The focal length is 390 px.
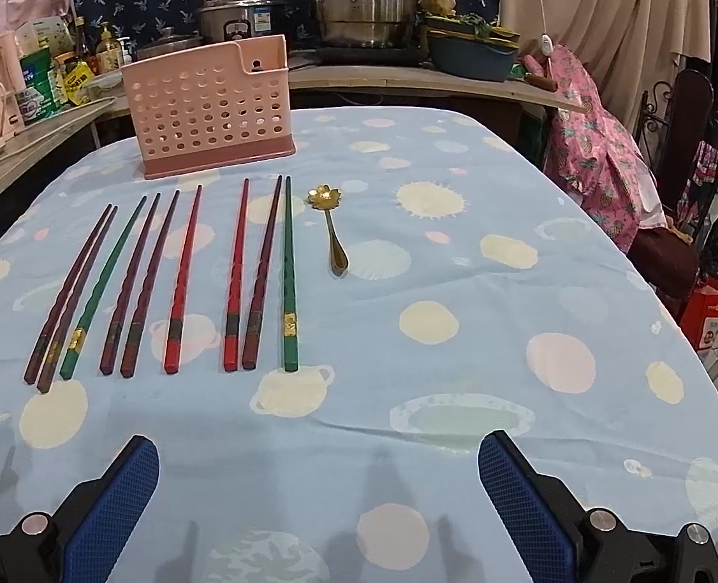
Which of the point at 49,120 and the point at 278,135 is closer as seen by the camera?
the point at 278,135

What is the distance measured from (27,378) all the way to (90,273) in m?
0.114

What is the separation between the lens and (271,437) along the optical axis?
0.570 feet

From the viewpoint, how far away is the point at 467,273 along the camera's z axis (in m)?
0.270

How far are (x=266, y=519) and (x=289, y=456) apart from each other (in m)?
0.032

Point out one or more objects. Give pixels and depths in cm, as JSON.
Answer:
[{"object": "pink holder", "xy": [210, 112], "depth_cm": 38.6}, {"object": "small gold spoon", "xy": [333, 227], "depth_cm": 31.4}]

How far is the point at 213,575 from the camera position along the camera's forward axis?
120mm

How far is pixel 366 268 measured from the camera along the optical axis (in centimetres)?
27.2

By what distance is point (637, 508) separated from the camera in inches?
5.40

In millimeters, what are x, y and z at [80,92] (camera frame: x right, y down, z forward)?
(-757, -595, 806)

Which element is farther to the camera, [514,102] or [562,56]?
[562,56]

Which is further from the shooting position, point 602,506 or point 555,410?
point 555,410

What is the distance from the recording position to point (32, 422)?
0.166 m

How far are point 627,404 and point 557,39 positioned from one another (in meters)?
1.346

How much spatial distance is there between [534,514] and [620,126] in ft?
4.068

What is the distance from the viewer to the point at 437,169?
409 mm

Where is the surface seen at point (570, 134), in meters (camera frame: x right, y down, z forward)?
(0.556, -0.417, 0.870)

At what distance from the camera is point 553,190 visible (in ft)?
1.280
